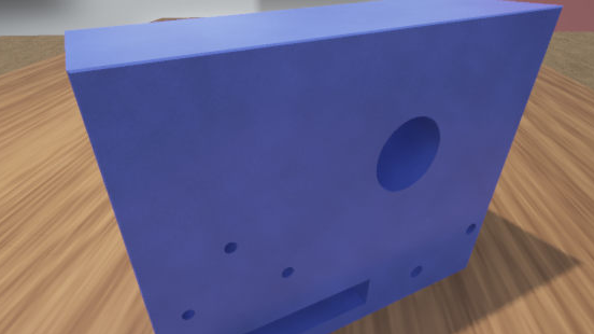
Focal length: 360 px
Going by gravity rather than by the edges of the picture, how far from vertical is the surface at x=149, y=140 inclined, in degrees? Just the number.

0

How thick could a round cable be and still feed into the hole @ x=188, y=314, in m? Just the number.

0.004

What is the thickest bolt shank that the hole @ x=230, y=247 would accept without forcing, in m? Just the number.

0.004

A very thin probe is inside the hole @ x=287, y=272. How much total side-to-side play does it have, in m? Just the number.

0.005

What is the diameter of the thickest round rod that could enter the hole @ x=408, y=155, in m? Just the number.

0.030

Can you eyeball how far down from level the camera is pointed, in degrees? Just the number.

29

